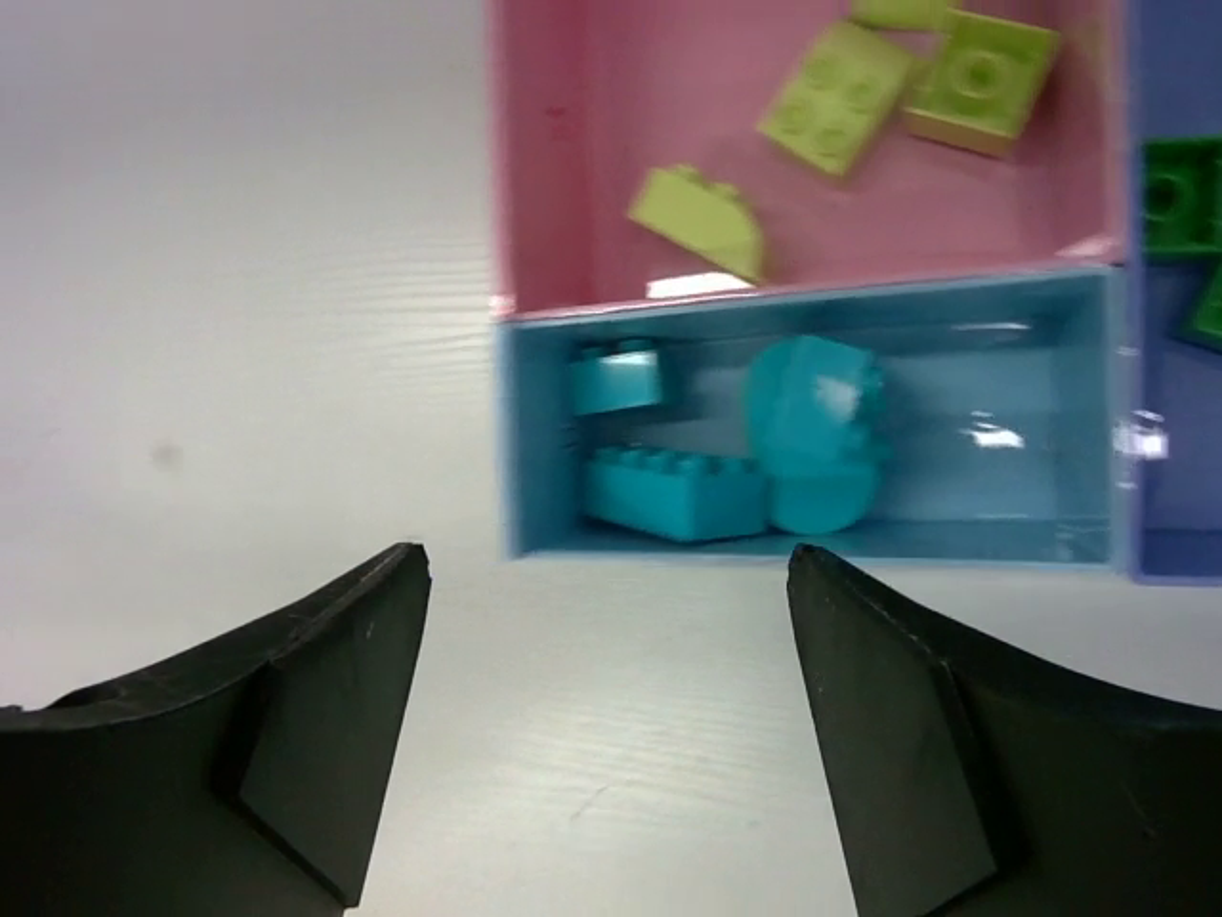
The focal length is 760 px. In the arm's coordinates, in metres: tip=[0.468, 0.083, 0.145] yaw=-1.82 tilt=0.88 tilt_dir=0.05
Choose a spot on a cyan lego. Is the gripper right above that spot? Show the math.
Cyan lego: pixel (684, 497)
Spot straight below the gripper: (698, 517)
Offset right in the image ≈ -0.004 m
Offset up in the image ≈ 0.006 m
Image right, in the arm's axes = (cos(yaw), sin(yaw)) = (cos(-1.82), sin(-1.82)) = (-0.247, -0.969)
Image up, in the arm's axes = (-sin(yaw), cos(yaw)) = (0.969, -0.247)
Move = offset right · image right + offset up · image up = -0.004 · (-0.247, -0.969) + 0.006 · (0.969, -0.247) = (0.007, 0.002) m
Target = tip + move = (0.468, 0.083) + (0.007, 0.002) = (0.475, 0.085) m
Distance to move = √(0.007² + 0.002²) = 0.007 m
Lined up (within 0.02 m)? 0.007 < 0.02, so yes
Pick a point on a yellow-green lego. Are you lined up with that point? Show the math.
Yellow-green lego: pixel (842, 94)
Spot straight below the gripper: (698, 517)
Offset right in the image ≈ 0.039 m
Offset up in the image ≈ 0.134 m
Image right, in the arm's axes = (cos(yaw), sin(yaw)) = (cos(-1.82), sin(-1.82)) = (-0.247, -0.969)
Image up, in the arm's axes = (-sin(yaw), cos(yaw)) = (0.969, -0.247)
Move = offset right · image right + offset up · image up = 0.039 · (-0.247, -0.969) + 0.134 · (0.969, -0.247) = (0.120, -0.071) m
Target = tip + move = (0.468, 0.083) + (0.120, -0.071) = (0.588, 0.012) m
Distance to move = √(0.120² + (-0.071)²) = 0.139 m
Lined up (within 0.02 m)? 0.139 ≥ 0.02, so no
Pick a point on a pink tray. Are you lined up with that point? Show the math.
Pink tray: pixel (613, 86)
Spot straight below the gripper: (698, 517)
Offset right in the image ≈ -0.046 m
Offset up in the image ≈ 0.159 m
Image right, in the arm's axes = (cos(yaw), sin(yaw)) = (cos(-1.82), sin(-1.82)) = (-0.247, -0.969)
Image up, in the arm's axes = (-sin(yaw), cos(yaw)) = (0.969, -0.247)
Move = offset right · image right + offset up · image up = -0.046 · (-0.247, -0.969) + 0.159 · (0.969, -0.247) = (0.165, 0.005) m
Target = tip + move = (0.468, 0.083) + (0.165, 0.005) = (0.633, 0.088) m
Distance to move = √(0.165² + 0.005²) = 0.165 m
Lined up (within 0.02 m)? 0.165 ≥ 0.02, so no
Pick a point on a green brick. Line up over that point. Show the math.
Green brick: pixel (978, 94)
Spot straight below the gripper: (698, 517)
Offset right in the image ≈ 0.079 m
Offset up in the image ≈ 0.127 m
Image right, in the arm's axes = (cos(yaw), sin(yaw)) = (cos(-1.82), sin(-1.82)) = (-0.247, -0.969)
Image up, in the arm's axes = (-sin(yaw), cos(yaw)) = (0.969, -0.247)
Move = offset right · image right + offset up · image up = 0.079 · (-0.247, -0.969) + 0.127 · (0.969, -0.247) = (0.104, -0.108) m
Target = tip + move = (0.468, 0.083) + (0.104, -0.108) = (0.572, -0.025) m
Distance to move = √(0.104² + (-0.108)²) = 0.150 m
Lined up before the move (within 0.02 m)? 0.150 ≥ 0.02, so no
